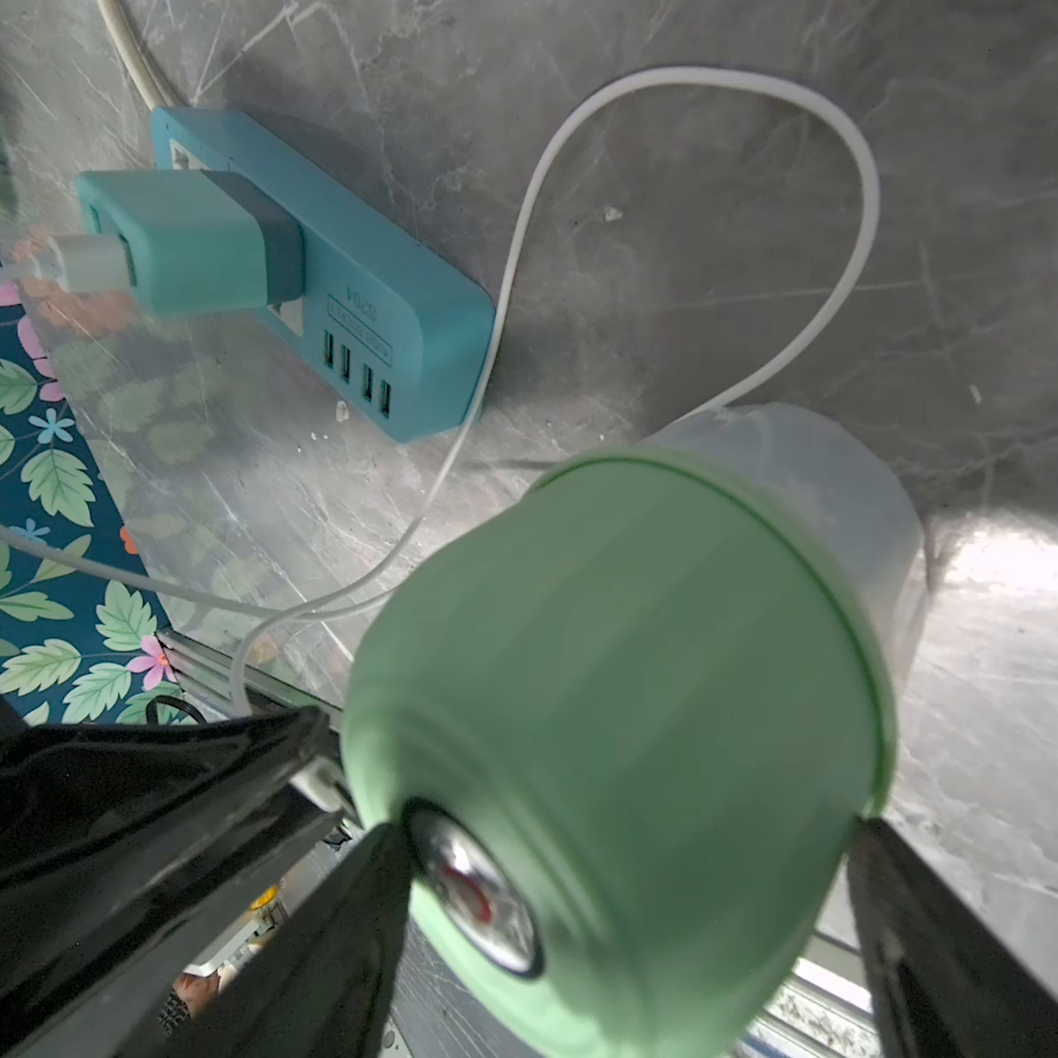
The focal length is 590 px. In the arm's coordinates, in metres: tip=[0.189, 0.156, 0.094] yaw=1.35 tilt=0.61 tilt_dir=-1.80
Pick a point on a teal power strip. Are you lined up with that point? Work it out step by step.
Teal power strip: at (391, 321)
Going straight down, the gripper lands at: (619, 853)
Error right in the picture ≈ -0.127 m
Error up in the picture ≈ 0.056 m
Picture right, in the arm's axes = (cos(yaw), sin(yaw)) = (cos(1.35), sin(1.35)) = (0.219, 0.976)
Picture up, in the arm's axes = (-sin(yaw), cos(yaw)) = (-0.976, 0.219)
Move = error right × picture right + error up × picture up = -0.127 × (0.219, 0.976) + 0.056 × (-0.976, 0.219) = (-0.082, -0.112) m
Target = tip + move = (0.189, 0.156) + (-0.082, -0.112) = (0.107, 0.044) m
Distance to move = √((-0.082)² + (-0.112)²) = 0.139 m
Lined up (within 0.02 m)? 0.139 ≥ 0.02, so no
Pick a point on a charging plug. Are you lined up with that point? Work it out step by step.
Charging plug: at (214, 248)
Going straight down, the gripper lands at: (619, 853)
Error right in the picture ≈ -0.176 m
Error up in the picture ≈ 0.075 m
Picture right, in the arm's axes = (cos(yaw), sin(yaw)) = (cos(1.35), sin(1.35)) = (0.219, 0.976)
Picture up, in the arm's axes = (-sin(yaw), cos(yaw)) = (-0.976, 0.219)
Move = error right × picture right + error up × picture up = -0.176 × (0.219, 0.976) + 0.075 × (-0.976, 0.219) = (-0.112, -0.155) m
Target = tip + move = (0.189, 0.156) + (-0.112, -0.155) = (0.077, 0.001) m
Distance to move = √((-0.112)² + (-0.155)²) = 0.191 m
Lined up (within 0.02 m)? 0.191 ≥ 0.02, so no
